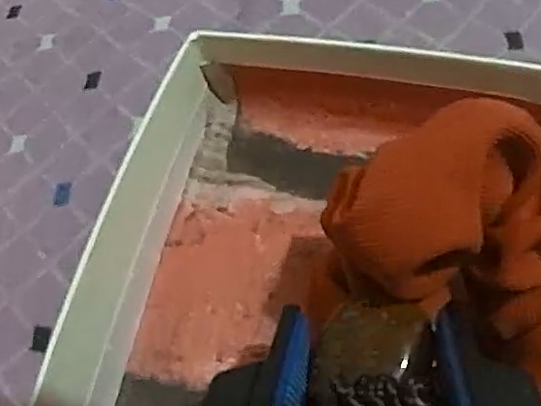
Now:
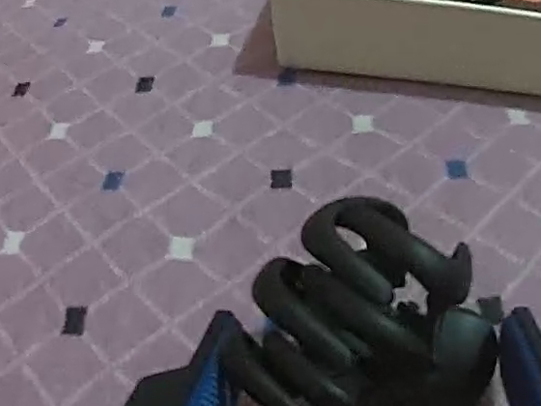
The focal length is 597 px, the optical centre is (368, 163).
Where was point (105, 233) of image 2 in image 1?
out of view
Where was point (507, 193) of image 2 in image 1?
out of view
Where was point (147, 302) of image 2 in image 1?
out of view
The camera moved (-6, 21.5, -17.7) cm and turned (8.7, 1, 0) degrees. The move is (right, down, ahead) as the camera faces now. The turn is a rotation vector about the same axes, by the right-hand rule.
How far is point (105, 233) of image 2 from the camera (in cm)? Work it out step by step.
Same point in image 1: out of view, so can't triangulate
Depth ≈ 16.0 cm
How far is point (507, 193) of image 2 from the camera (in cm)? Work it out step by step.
Same point in image 1: out of view, so can't triangulate
Depth ≈ 17.4 cm
